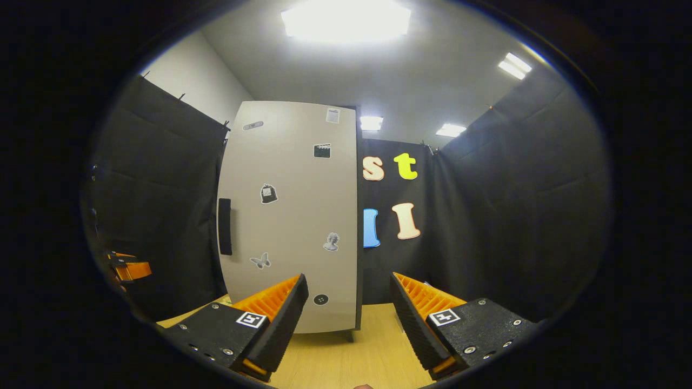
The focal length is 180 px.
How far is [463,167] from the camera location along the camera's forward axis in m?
0.918

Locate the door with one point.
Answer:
[292,216]

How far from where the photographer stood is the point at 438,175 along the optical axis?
108.9cm

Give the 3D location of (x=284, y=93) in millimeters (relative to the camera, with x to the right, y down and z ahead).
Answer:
(-951, -1811, 2019)

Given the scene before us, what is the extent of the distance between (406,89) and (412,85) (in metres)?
0.133

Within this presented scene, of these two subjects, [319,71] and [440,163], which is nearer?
[440,163]

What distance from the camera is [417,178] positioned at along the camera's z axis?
1.115 m

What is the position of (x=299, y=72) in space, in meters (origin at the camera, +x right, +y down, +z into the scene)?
(-0.613, -1.868, 1.595)

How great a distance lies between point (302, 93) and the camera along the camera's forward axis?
6.754 ft

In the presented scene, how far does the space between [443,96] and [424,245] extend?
2314mm

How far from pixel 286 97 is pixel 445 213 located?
2.714 meters

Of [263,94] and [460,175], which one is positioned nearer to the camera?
[460,175]

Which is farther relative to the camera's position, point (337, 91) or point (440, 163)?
point (337, 91)

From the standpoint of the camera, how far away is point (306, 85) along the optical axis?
1.878 meters

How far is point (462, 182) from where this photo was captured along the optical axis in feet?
3.014

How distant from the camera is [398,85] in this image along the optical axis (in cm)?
177.2

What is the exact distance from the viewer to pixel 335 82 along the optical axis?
6.011ft

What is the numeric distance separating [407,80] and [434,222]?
203.0 centimetres
